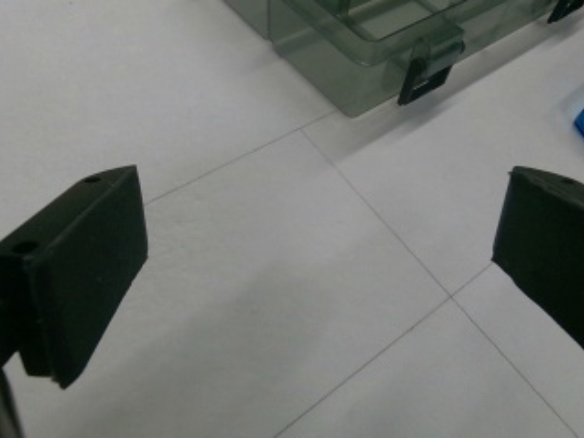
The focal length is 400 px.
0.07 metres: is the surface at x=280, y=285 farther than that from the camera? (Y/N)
Y

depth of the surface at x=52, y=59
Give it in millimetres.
Around 189 millimetres

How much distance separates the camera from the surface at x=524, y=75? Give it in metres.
Around 0.202 metres

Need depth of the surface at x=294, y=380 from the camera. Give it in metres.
Around 0.123 metres

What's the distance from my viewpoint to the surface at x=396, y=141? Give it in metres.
Around 0.174 metres

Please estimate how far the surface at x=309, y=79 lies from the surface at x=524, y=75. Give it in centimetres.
Around 11.3 centimetres

